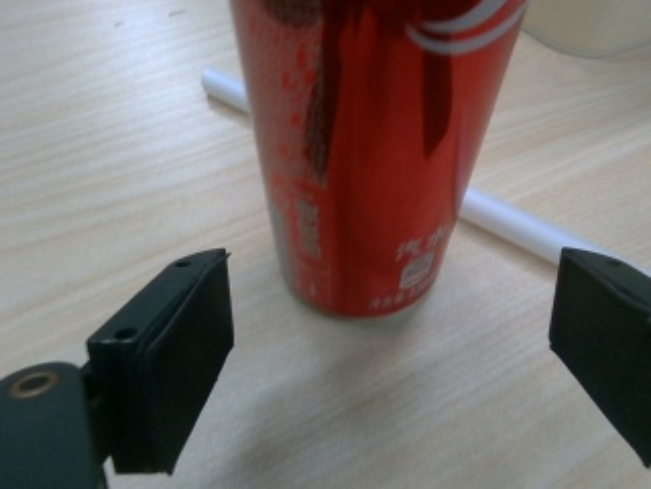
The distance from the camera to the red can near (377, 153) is 0.086 m.
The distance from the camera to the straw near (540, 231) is 0.152 m.
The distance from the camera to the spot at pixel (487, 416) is 0.123 m.
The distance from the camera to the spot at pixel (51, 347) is 0.139 m.
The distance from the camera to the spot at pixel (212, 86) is 0.206 m.
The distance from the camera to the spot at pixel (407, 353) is 0.135 m.
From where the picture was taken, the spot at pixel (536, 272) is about 0.150 m away.
